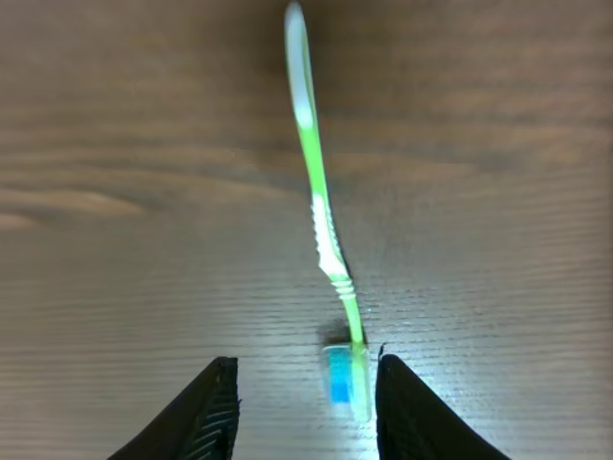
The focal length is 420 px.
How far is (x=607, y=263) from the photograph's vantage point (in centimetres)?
20.1

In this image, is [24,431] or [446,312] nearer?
[446,312]

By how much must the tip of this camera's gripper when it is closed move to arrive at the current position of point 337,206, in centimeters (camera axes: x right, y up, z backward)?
(1.9, 4.6, -11.0)

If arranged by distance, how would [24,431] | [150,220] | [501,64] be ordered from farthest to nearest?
[24,431] → [150,220] → [501,64]

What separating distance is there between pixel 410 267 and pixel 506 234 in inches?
1.90

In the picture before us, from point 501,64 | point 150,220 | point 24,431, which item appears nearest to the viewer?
point 501,64

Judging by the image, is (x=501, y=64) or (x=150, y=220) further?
(x=150, y=220)

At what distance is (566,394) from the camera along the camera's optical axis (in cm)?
21.1

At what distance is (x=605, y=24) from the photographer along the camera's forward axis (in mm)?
186

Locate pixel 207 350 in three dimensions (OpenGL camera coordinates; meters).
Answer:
(-0.053, -0.064, -0.220)

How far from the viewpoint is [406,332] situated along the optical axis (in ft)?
0.695

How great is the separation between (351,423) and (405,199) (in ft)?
0.398

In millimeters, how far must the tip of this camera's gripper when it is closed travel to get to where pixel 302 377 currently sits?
131

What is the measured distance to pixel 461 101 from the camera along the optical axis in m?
0.195

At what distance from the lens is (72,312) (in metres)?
0.222

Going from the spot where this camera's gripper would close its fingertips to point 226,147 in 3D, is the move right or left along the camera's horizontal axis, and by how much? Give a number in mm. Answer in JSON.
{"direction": "left", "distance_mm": 36}

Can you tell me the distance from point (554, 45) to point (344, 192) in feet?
0.378

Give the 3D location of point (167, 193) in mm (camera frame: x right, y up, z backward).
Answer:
(-71, 19, -210)

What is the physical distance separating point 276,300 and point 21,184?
0.149 m

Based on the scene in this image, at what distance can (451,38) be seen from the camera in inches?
7.52

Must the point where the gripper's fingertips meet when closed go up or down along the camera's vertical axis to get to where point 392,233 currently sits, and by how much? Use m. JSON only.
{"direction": "up", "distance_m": 0.032}

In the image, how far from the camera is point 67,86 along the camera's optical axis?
20.6 centimetres

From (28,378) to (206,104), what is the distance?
0.184 m

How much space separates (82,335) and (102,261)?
4.4 centimetres

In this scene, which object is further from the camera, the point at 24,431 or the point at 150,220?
the point at 24,431

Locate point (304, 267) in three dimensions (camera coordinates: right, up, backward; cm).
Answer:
(-0.1, -1.9, -21.0)

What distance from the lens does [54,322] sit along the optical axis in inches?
8.81
